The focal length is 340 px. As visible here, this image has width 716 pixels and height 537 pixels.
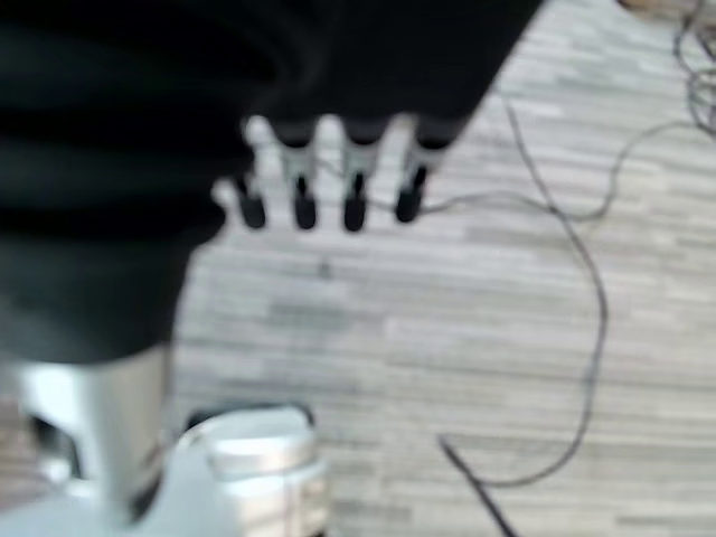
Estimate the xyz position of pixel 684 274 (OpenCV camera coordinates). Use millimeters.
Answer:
(494, 0, 506)

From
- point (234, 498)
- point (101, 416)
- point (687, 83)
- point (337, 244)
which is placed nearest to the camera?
point (101, 416)

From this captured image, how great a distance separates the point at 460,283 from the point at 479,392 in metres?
0.146

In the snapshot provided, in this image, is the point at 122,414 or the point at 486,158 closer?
the point at 122,414

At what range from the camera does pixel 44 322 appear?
0.049m

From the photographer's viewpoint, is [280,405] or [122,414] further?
[280,405]

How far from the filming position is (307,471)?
0.199m

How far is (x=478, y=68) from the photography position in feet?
0.197

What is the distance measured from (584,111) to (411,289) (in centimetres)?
47.1

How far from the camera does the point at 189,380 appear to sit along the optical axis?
0.422 metres

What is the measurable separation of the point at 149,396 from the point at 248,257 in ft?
1.396

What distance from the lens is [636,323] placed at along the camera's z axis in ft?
1.564

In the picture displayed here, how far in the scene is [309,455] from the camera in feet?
0.673

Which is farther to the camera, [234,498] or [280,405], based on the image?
[280,405]

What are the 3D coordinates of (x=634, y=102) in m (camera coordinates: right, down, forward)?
(0.512, -0.315, 0.616)

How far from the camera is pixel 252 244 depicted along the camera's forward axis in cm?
48.7

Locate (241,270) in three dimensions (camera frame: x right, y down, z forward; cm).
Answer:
(-15.7, -0.6, 47.3)

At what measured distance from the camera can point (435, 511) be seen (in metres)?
0.390

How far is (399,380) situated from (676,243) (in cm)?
48.4

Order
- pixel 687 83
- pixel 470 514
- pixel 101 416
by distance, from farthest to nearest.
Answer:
pixel 687 83, pixel 470 514, pixel 101 416

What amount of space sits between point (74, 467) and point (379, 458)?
39.4 centimetres

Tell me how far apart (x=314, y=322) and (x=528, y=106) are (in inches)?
20.95

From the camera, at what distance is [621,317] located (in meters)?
0.479
